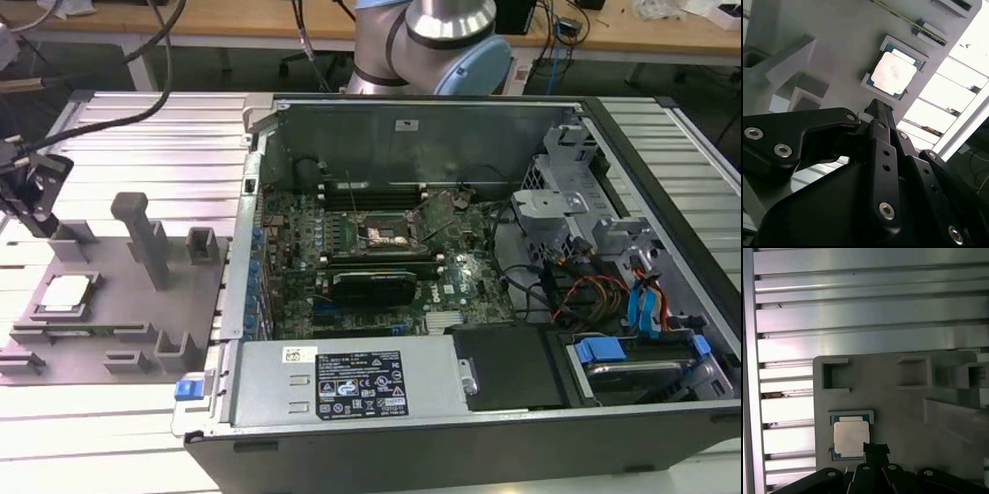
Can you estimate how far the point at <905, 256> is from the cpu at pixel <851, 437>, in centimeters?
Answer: Around 25.1 centimeters.
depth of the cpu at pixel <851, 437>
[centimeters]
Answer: Around 25.0 centimeters.
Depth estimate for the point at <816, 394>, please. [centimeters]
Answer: Around 26.6 centimeters.
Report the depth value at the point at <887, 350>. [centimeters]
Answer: Around 27.8 centimeters.
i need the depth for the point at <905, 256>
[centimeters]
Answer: Around 28.7 centimeters.
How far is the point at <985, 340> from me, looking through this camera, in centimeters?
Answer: Around 28.5 centimeters.
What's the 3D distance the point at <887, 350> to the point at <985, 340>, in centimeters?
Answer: Around 13.7 centimeters.
